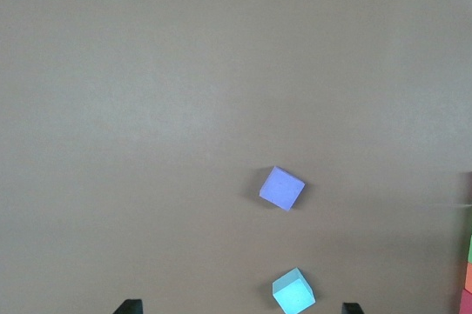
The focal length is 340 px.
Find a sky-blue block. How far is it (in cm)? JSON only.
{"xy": [293, 294], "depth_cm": 64.6}
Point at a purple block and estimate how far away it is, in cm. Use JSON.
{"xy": [280, 190], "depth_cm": 61.6}
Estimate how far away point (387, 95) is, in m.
0.651
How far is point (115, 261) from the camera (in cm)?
69.6
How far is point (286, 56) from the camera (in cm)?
64.1
